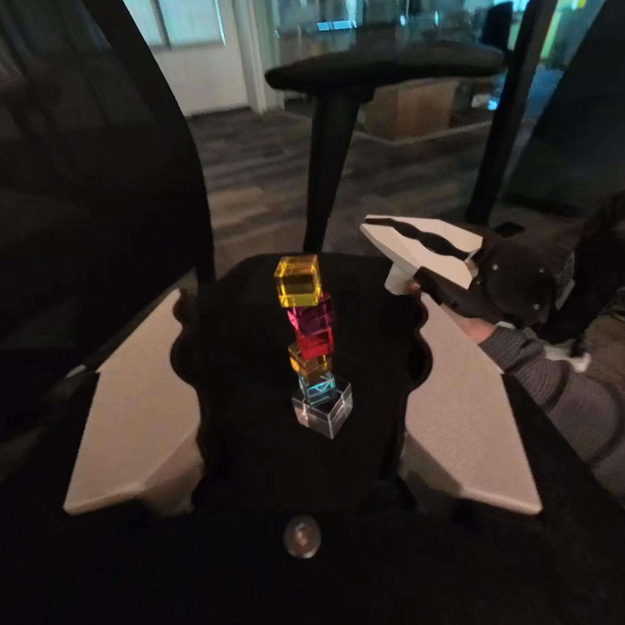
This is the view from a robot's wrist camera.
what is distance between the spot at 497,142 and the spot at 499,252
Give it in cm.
Roughly 107.1 centimeters
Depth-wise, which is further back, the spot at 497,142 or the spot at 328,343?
The spot at 497,142
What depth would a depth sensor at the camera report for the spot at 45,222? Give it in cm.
Roughly 29.6 centimeters
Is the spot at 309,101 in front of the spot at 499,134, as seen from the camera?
No
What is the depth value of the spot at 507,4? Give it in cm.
Roughly 396.5 centimeters
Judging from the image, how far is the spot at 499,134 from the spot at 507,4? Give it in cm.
Roughly 458.2 centimeters
